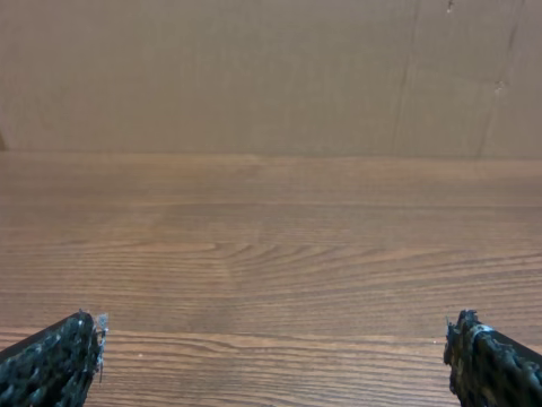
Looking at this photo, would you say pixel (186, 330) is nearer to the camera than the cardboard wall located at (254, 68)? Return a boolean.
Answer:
true
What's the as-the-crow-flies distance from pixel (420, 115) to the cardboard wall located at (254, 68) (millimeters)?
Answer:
About 273 millimeters, straight-line.
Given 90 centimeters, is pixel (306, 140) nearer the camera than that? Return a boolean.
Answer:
true
